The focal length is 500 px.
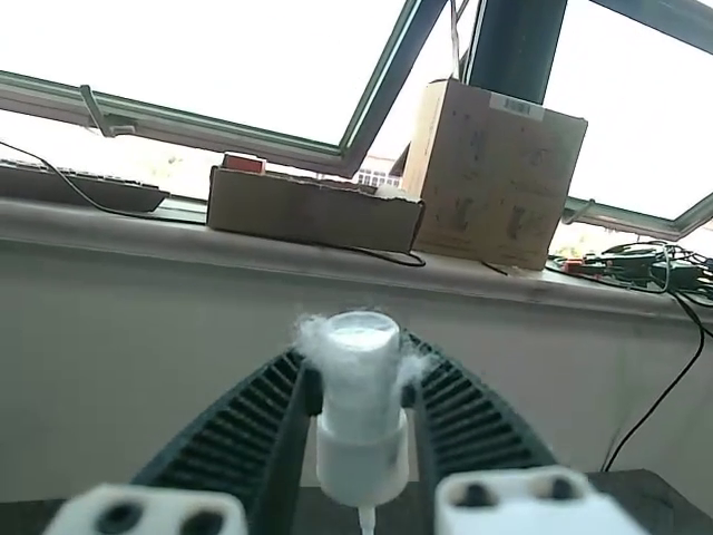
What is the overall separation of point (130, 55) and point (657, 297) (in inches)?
26.05

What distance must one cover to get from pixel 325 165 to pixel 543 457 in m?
0.60

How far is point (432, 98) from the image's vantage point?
49.6cm

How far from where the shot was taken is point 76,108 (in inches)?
22.76

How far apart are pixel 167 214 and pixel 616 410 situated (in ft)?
1.95

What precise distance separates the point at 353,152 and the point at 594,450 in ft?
1.64

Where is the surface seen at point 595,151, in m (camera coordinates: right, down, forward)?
(0.370, -0.183, 0.781)

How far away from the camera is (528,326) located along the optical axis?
0.57 metres

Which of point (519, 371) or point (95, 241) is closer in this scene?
point (95, 241)

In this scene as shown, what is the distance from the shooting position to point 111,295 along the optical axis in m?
0.41

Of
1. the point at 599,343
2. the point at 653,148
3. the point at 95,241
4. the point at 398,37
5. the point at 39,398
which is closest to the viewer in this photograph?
the point at 95,241

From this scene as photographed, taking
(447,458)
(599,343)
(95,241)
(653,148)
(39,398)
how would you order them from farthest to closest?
(653,148) → (599,343) → (39,398) → (95,241) → (447,458)

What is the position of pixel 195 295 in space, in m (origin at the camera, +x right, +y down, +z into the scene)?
(-0.138, 0.023, 0.434)

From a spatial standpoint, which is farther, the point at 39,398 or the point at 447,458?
the point at 39,398

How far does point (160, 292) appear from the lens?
0.42 metres

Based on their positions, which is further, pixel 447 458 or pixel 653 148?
pixel 653 148

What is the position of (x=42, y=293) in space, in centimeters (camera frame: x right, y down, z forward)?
(-24.4, 1.9, 39.4)

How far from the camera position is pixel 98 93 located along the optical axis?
1.912ft

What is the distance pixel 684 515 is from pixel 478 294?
453 millimetres

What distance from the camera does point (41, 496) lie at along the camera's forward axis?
424 mm

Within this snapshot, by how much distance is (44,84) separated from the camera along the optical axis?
0.57 meters

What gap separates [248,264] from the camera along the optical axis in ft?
1.35

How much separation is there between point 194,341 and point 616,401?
53.1cm
